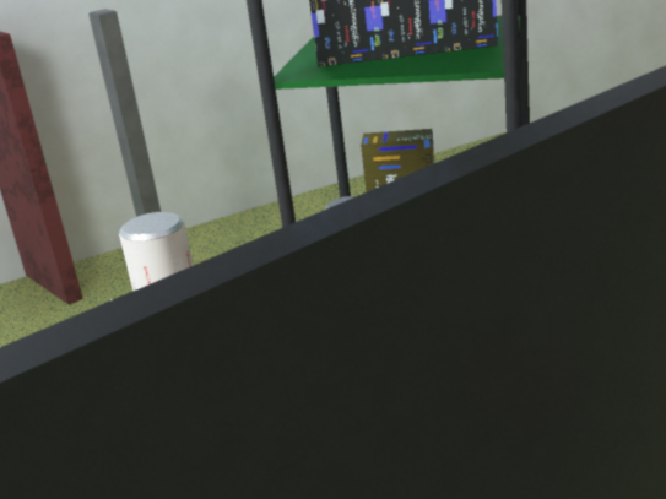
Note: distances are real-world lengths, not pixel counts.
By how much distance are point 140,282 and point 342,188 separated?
0.38 m

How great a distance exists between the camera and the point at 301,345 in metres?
0.33

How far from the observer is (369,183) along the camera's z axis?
112.1 centimetres

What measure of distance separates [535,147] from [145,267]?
63.0cm

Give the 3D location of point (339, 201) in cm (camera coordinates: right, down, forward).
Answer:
(0.7, -5.5, 105.9)

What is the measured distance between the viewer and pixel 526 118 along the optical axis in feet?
3.80

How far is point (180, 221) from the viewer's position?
3.165ft

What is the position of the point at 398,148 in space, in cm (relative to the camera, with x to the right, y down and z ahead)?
(7.8, -12.0, 109.7)

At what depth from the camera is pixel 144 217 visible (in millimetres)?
982

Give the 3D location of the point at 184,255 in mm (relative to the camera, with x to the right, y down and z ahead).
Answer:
(-154, 6, 966)

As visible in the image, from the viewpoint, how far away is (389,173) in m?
1.11

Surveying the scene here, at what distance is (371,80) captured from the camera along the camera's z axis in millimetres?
916

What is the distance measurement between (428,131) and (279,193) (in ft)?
0.76

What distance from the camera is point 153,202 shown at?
2541 millimetres

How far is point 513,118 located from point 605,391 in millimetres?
460

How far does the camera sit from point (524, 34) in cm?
111.3
